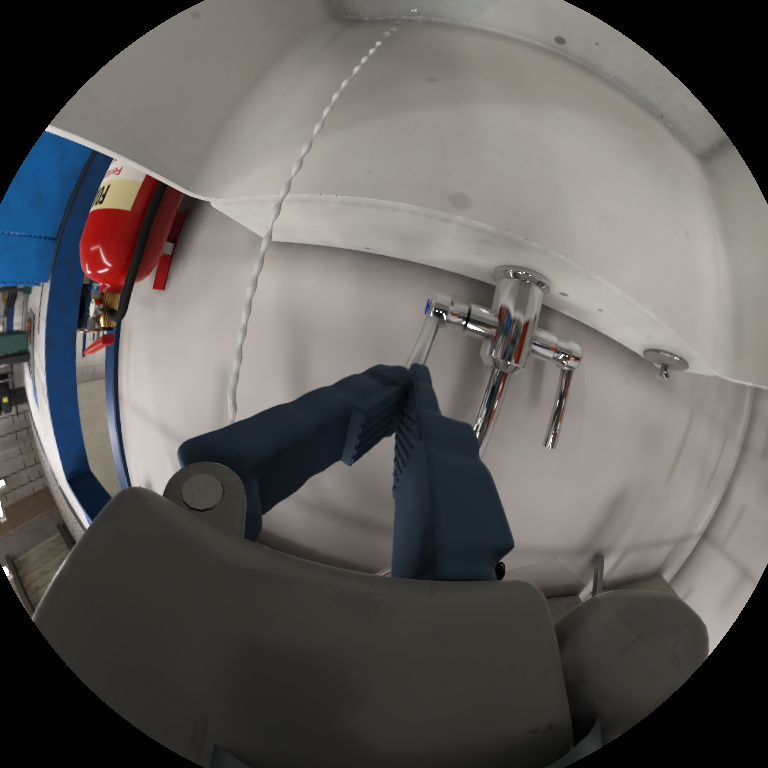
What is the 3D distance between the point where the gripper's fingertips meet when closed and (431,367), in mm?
121

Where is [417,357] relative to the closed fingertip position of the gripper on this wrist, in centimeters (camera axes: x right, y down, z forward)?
(1.3, -2.0, 3.1)

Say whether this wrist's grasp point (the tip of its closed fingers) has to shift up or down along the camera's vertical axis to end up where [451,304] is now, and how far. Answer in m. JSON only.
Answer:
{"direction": "up", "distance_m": 0.063}

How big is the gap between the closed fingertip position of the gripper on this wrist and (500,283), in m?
0.125

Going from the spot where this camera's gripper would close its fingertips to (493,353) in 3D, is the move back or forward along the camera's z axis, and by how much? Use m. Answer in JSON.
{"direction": "forward", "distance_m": 0.039}

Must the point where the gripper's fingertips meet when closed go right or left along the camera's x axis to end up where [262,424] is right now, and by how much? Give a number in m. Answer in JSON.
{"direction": "left", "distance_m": 0.043}

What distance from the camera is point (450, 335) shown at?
0.251 metres

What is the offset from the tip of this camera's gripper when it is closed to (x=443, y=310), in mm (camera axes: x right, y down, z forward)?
(35, -57, 40)

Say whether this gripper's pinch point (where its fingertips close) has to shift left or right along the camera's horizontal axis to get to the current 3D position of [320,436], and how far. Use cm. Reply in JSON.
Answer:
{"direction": "left", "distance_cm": 3.1}

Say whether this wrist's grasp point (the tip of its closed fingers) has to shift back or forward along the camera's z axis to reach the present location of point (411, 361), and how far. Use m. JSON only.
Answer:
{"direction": "forward", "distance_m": 0.030}

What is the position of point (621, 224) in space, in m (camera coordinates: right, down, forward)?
(0.177, -0.119, 0.103)

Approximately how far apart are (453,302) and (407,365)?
0.064 metres

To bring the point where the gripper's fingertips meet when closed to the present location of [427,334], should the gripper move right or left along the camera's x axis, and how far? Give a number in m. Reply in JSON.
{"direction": "right", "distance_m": 0.021}

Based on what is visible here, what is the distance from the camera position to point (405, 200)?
0.419ft

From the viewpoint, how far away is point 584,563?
270 mm

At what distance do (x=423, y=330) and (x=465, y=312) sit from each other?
0.037m

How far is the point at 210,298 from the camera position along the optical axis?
0.278m

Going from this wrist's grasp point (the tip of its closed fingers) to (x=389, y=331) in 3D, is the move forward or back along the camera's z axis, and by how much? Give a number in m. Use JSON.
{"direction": "forward", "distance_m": 0.113}

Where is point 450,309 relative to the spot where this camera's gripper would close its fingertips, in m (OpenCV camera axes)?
(0.040, -0.058, 0.040)
